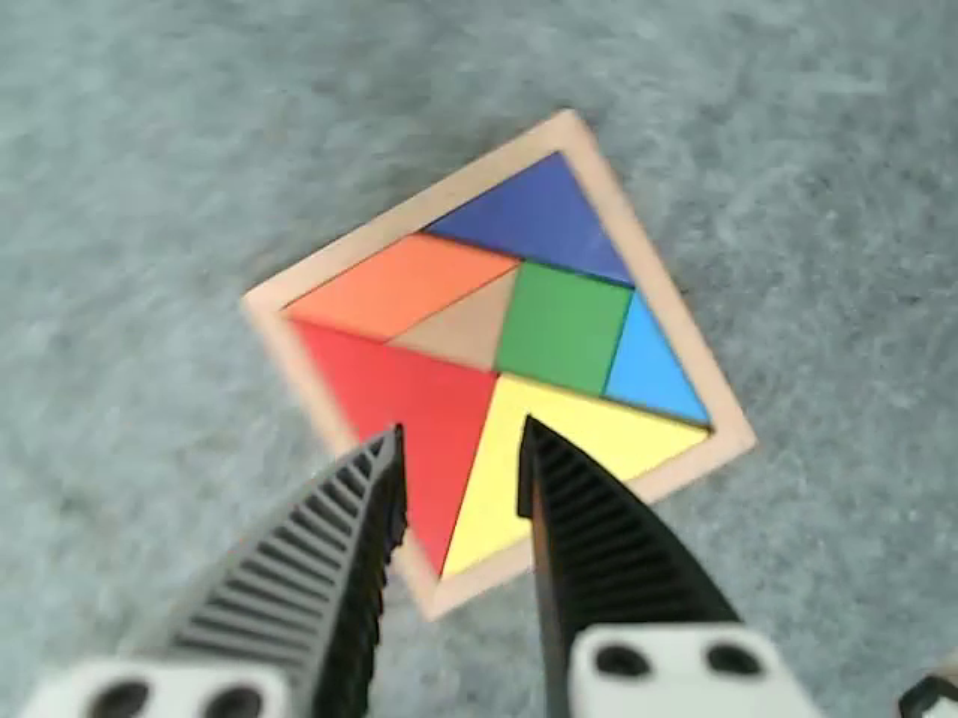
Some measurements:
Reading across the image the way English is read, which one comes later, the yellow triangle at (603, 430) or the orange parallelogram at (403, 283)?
the yellow triangle
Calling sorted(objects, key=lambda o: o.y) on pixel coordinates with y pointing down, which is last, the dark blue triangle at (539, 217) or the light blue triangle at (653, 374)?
the light blue triangle
